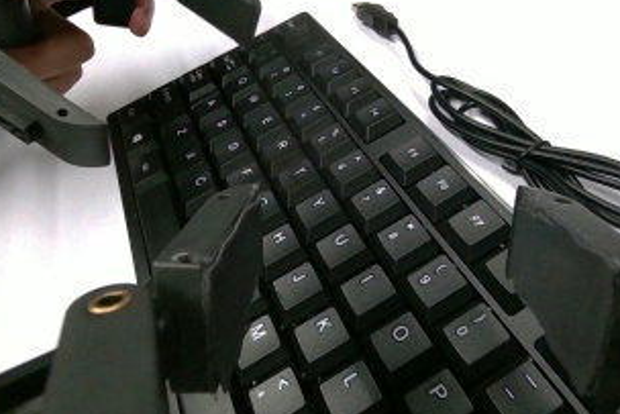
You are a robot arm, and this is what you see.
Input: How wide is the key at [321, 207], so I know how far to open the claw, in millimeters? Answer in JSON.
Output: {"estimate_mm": 15}
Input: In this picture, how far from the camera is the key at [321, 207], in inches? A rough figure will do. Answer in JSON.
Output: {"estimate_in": 6}
